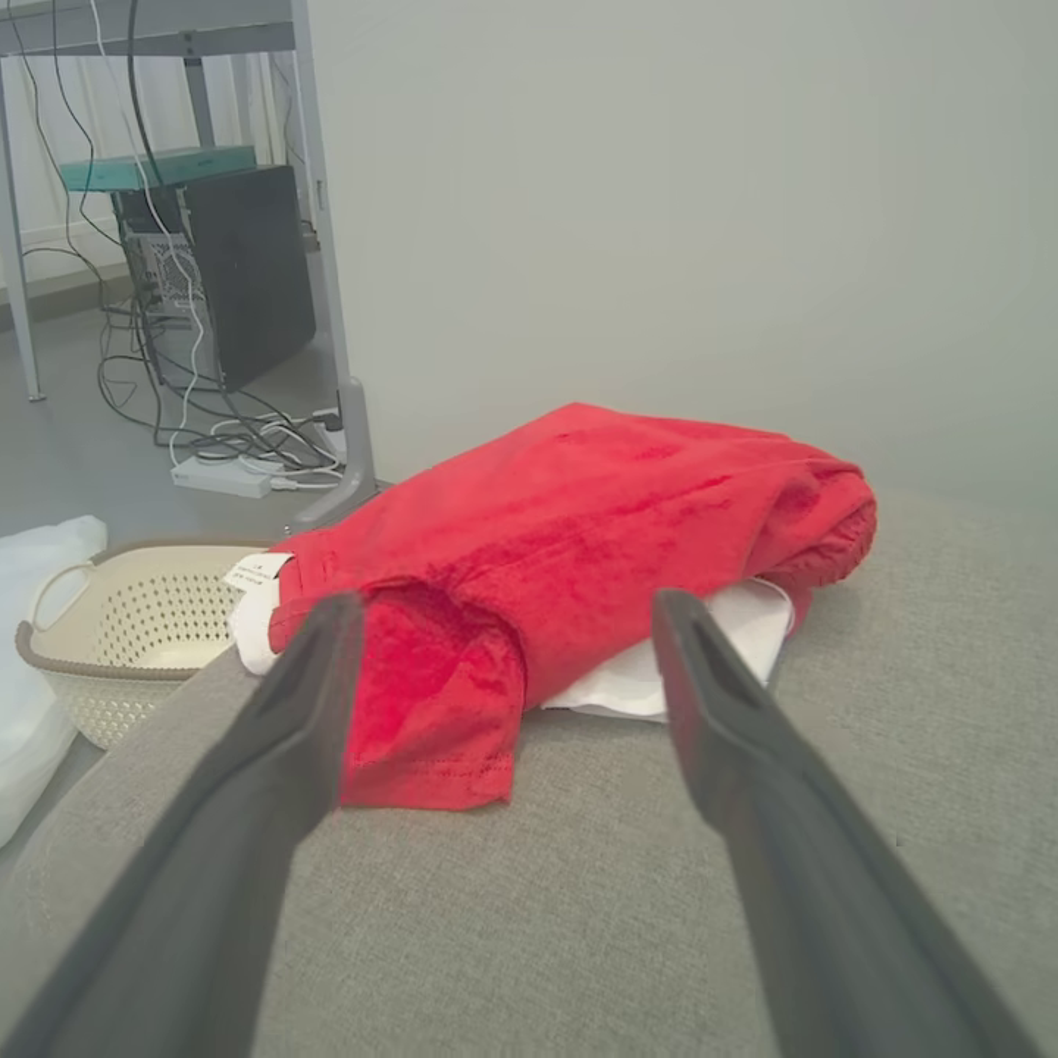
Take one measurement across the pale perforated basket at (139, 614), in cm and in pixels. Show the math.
Real size ≈ 25.0 cm
Edge pixels: (52, 685), (227, 544)
Apparent size = √((227 - 52)² + (685 - 544)²) = 225 px
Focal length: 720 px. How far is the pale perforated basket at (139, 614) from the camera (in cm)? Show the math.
Depth = focal length · real size / apparent size = 720 · 25.0 / 225 = 80.0 cm
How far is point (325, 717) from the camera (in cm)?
8.2
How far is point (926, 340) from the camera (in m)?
0.673
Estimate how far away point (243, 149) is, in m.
1.658
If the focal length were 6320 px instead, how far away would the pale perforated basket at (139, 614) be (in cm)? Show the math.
Depth = focal length · real size / apparent size = 6320 · 25.0 / 225 = 702.2 cm
